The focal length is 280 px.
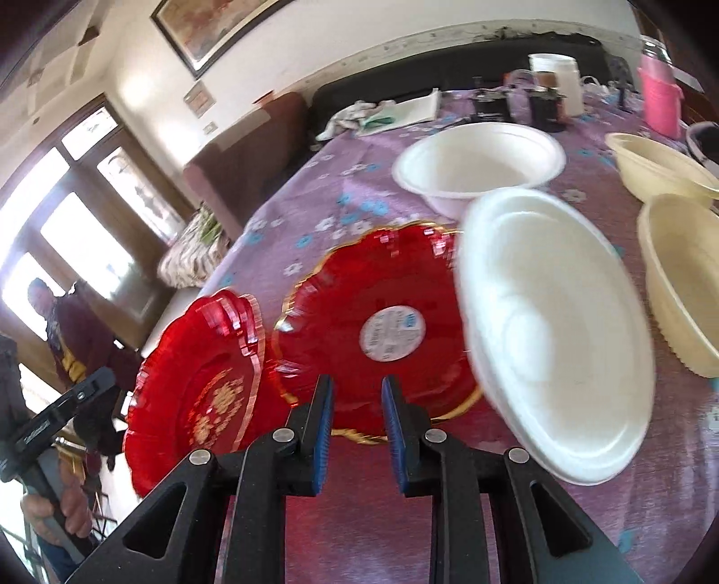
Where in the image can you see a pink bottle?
(658, 99)

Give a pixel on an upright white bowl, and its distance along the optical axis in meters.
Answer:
[480,165], 0.235 meters

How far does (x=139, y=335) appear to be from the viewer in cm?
232.3

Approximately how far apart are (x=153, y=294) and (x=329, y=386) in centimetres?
323.7

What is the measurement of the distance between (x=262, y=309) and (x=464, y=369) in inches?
8.02

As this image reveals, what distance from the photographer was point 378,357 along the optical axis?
0.183 metres

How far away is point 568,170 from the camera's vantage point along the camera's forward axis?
0.657 feet

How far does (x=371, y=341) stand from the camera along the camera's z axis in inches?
7.60

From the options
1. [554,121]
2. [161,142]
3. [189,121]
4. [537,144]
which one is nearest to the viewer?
[537,144]

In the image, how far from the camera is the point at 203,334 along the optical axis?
0.825 ft

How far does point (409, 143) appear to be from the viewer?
0.377 m

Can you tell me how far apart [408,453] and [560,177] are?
11.59 inches

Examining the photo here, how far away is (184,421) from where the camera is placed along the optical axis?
8.76 inches

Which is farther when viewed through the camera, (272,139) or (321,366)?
(272,139)

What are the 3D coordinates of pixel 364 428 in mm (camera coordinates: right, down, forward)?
(5, 63, 138)

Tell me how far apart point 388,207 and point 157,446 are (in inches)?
13.44

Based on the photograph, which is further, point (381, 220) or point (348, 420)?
point (381, 220)

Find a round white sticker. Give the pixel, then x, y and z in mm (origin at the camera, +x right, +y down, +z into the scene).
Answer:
[390, 332], at (25, 15, 191)

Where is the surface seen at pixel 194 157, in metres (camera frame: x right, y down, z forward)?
(-0.776, -0.742, 1.020)

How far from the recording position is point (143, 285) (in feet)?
7.721
